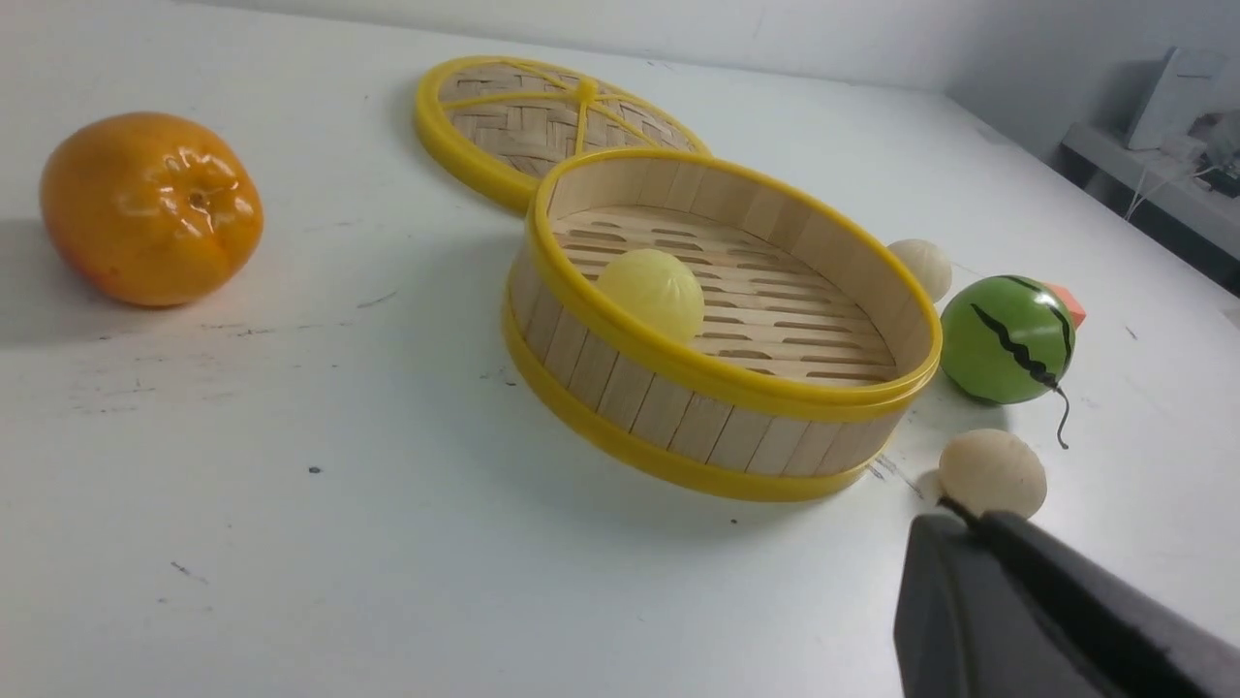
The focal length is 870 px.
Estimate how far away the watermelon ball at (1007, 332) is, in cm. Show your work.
True size ≈ 7.4 cm
Edges: (1006, 403), (1009, 275)
Apparent size = √((1009 − 1006)² + (403 − 275)²) = 128 px
Depth = focal length × true size ÷ apparent size = 870 × 7.4 ÷ 128 = 50.3 cm
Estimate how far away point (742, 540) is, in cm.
38.0
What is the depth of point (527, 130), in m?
0.571
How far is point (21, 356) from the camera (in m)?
0.334
